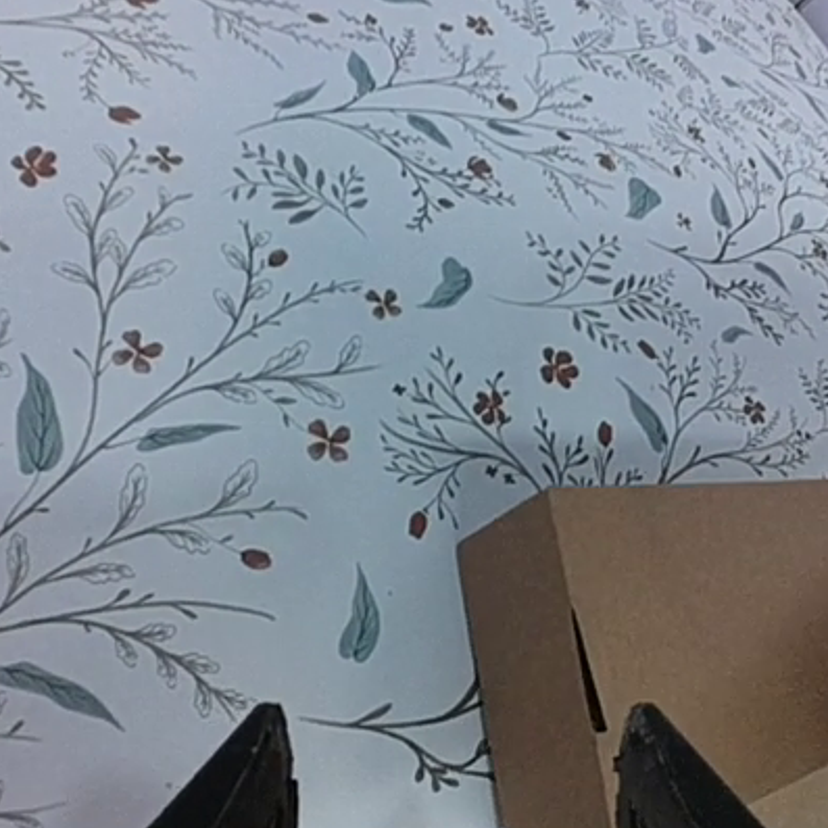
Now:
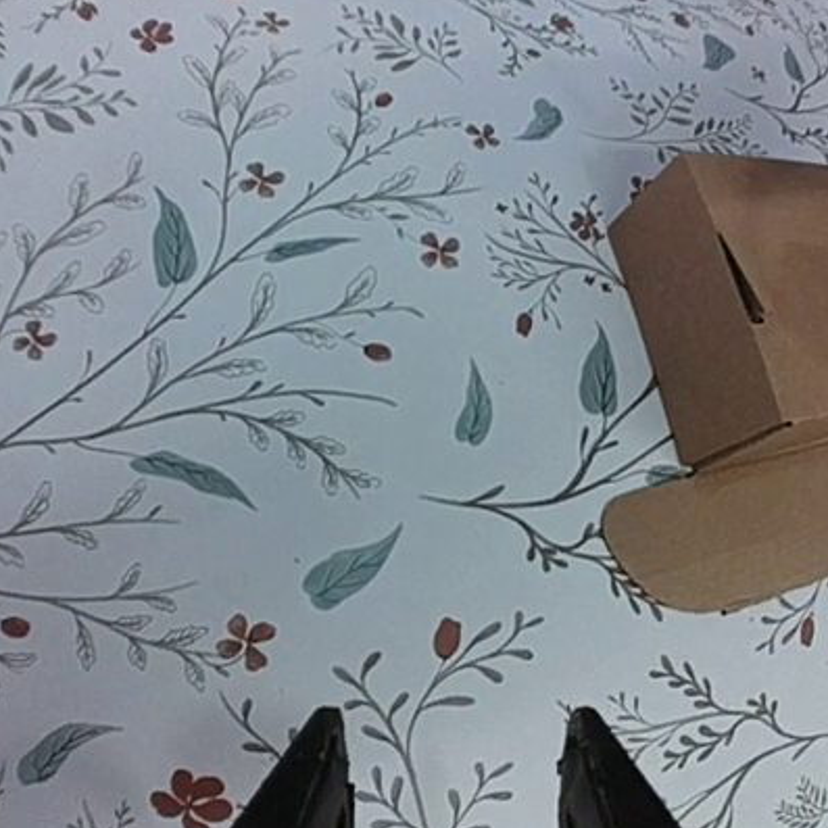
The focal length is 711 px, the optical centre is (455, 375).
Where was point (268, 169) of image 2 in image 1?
[145, 339]
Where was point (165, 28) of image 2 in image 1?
[49, 158]
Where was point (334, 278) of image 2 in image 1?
[211, 472]
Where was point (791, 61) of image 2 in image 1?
[718, 204]
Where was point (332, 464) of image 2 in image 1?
[205, 683]
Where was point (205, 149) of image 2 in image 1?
[79, 310]
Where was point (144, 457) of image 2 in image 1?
[4, 668]
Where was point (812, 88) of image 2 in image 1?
[739, 234]
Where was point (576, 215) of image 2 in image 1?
[481, 396]
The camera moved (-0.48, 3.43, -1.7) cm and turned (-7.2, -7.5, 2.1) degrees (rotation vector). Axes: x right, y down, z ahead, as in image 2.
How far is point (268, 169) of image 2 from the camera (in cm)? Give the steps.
Same point in image 1: (145, 339)
Lens distortion: too large to triangulate
Estimated depth: about 21.9 cm
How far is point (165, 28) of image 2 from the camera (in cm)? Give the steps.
Same point in image 1: (49, 158)
Lens distortion: too large to triangulate
Estimated depth: about 22.8 cm
